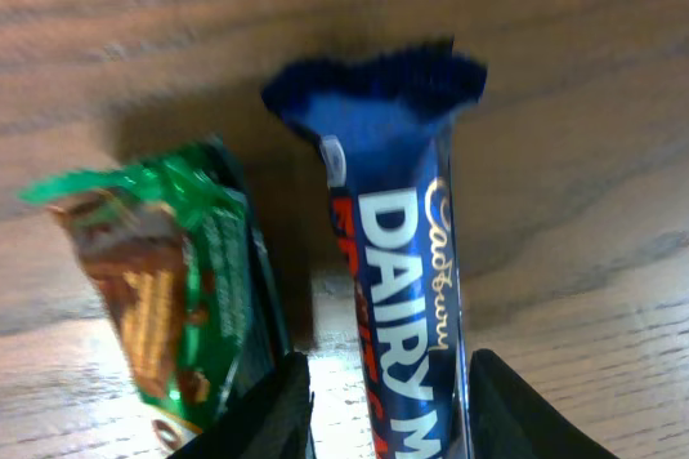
sideways and up-down TCP shift to the green packet @ <153, 217>: 3.6 cm left, 4.5 cm up.
the green packet @ <153, 217> camera distance: 6.6 cm.
